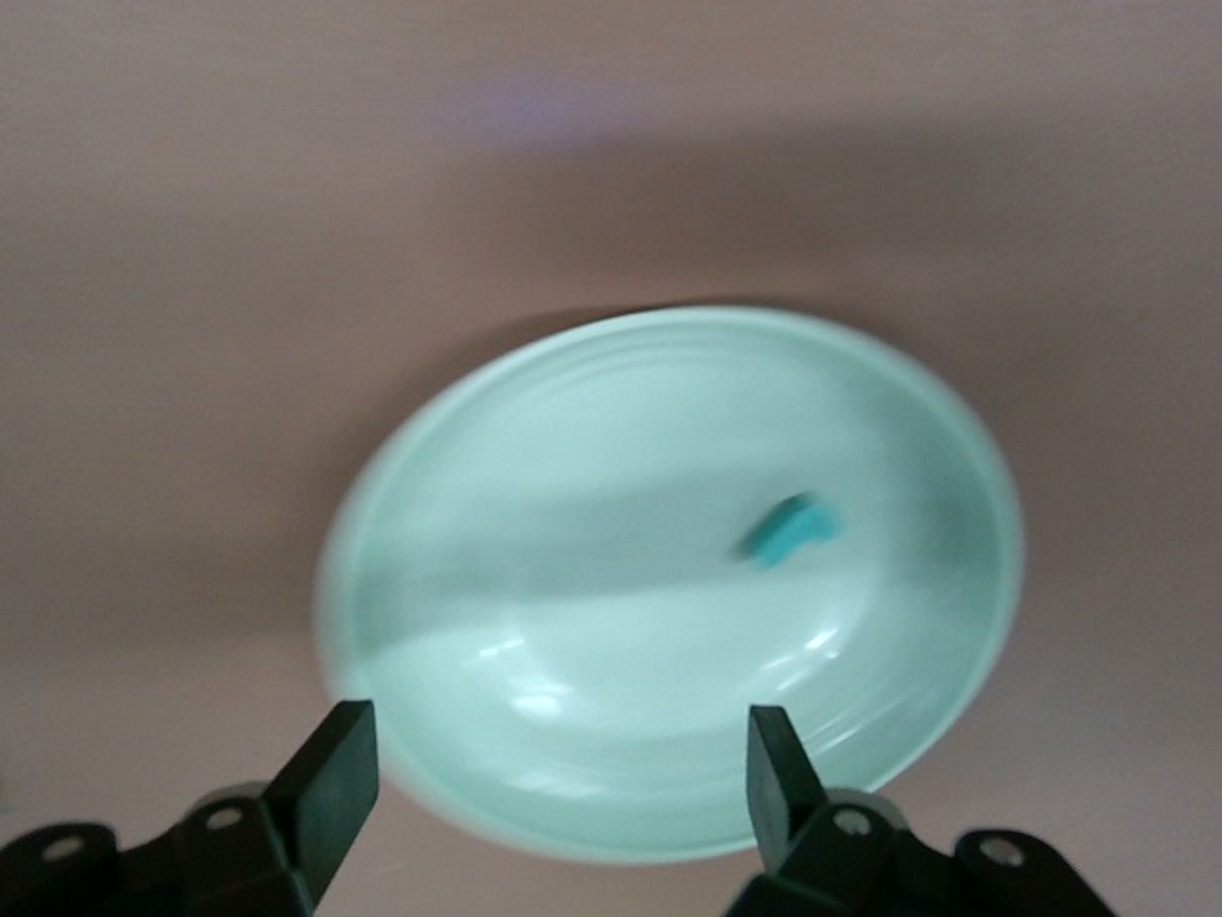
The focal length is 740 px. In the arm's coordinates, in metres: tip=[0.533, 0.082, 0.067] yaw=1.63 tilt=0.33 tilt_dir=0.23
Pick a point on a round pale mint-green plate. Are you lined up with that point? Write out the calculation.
Round pale mint-green plate: pixel (545, 602)
Going straight down, the gripper lands at: (564, 558)
Offset right in the picture ≈ -0.006 m
Offset up in the picture ≈ -0.017 m
Picture right, in the arm's axes = (cos(yaw), sin(yaw)) = (cos(1.63), sin(1.63)) = (-0.059, 0.998)
Picture up, in the arm's axes = (-sin(yaw), cos(yaw)) = (-0.998, -0.059)
Move = offset right · picture right + offset up · picture up = -0.006 · (-0.059, 0.998) + (-0.017) · (-0.998, -0.059) = (0.017, -0.005) m
Goal = tip + move = (0.533, 0.082) + (0.017, -0.005) = (0.550, 0.077) m
Distance to move = √(0.017² + (-0.005)²) = 0.018 m
Lined up (within 0.02 m)? 0.018 < 0.02, so yes
